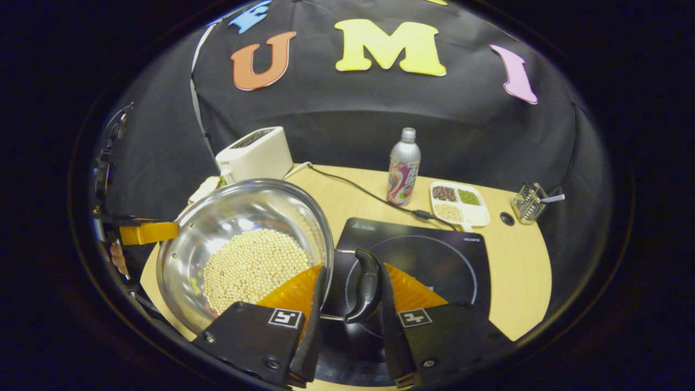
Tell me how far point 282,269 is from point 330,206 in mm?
236

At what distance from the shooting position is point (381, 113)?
0.509m

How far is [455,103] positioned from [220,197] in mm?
687

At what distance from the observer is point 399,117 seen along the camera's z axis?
503 millimetres

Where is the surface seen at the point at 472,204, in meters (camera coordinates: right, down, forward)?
(0.319, 0.013, 0.370)

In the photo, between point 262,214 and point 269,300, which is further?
point 262,214

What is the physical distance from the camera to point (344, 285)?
0.211 meters

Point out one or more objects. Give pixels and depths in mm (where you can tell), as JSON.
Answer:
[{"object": "cable", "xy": [369, 195]}, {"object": "wire basket", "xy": [529, 203]}, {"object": "pot", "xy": [244, 208], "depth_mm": 251}, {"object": "black induction cooktop", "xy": [435, 256], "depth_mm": 237}, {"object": "bottle", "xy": [404, 168], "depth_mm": 338}]

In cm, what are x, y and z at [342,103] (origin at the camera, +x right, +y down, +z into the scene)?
(-1.8, -37.1, 51.3)

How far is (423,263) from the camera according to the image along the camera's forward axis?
0.753 ft

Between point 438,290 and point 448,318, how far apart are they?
0.576 ft

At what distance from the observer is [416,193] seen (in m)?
0.440

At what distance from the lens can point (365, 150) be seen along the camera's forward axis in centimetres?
61.3

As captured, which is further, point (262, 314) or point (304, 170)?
point (304, 170)

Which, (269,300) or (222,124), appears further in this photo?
(222,124)

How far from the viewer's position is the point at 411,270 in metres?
0.223

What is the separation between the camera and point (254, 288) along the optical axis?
6.68 inches

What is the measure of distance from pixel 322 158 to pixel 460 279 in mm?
633
